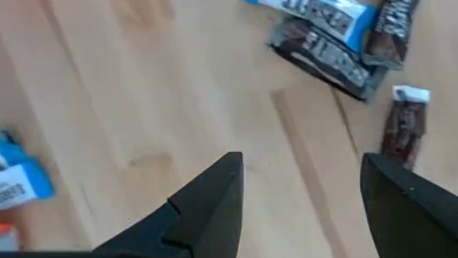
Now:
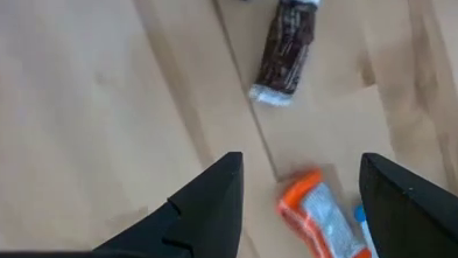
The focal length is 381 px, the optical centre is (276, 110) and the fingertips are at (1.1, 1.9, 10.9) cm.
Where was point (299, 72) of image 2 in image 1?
[414, 161]
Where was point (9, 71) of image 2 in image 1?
[183, 163]
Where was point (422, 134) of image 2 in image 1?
out of view
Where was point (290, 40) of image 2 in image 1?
[407, 134]
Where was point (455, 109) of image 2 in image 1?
out of view
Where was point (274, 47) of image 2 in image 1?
[390, 140]
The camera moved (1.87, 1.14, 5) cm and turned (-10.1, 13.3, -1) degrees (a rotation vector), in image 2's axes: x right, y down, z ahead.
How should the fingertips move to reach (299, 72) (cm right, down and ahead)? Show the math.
Same point in image 1: (414, 161)
Lens distortion: small
Corrected for the turn = (414, 161) rotated by (10.1, -13.3, 1) degrees = (319, 94)
Parallax in y = 94 - 72 = 22 px
Pixels from centre = 94 - 110 = -16 px
Depth = (focal length × move down - pixels from centre × move ahead) / parallax = (381 × 1.14 - (-16) × 5) / 22 = (434.34 - (-80)) / 22 = 514.34 / 22 = 23.4 cm
Right of the camera = (x - centre x) × depth / focal length = (299 - 276) × 23.4 / 381 = 1.4 cm
Down from the camera = (y - centre y) × depth / focal length = (72 - 110) × 23.4 / 381 = -2.3 cm
Offset = (right, down, depth) - fingertips = (1.4, -2.3, 23.4) - (1.1, 1.9, 10.9) = (0.3, -4.2, 12.5) cm
Is that point where the fingertips would close? no
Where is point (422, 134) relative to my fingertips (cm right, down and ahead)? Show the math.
Same point in image 1: out of view, so can't triangulate
Depth ≈ 27.8 cm
Right of the camera = (x - centre x) × depth / focal length = (422 - 276) × 27.8 / 381 = 10.7 cm
Down from the camera = (y - centre y) × depth / focal length = (134 - 110) × 27.8 / 381 = 1.8 cm
Offset = (right, down, depth) - fingertips = (10.7, 1.8, 27.8) - (1.1, 1.9, 10.9) = (9.6, -0.1, 16.9) cm
Is that point where the fingertips would close? no
